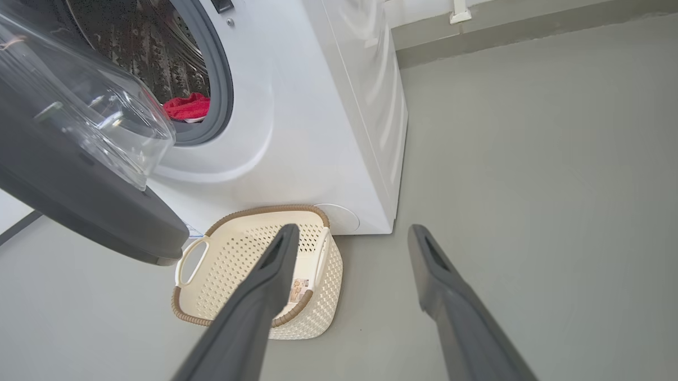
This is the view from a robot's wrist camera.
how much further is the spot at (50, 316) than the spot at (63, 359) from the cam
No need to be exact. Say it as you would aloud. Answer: five inches
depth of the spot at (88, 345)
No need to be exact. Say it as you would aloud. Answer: twenty-five inches
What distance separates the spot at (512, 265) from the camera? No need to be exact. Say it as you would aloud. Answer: seventeen inches
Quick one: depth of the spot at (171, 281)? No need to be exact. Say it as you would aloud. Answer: twenty-seven inches
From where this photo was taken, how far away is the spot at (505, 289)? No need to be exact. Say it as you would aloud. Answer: sixteen inches
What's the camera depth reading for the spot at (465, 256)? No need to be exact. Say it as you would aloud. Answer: eighteen inches
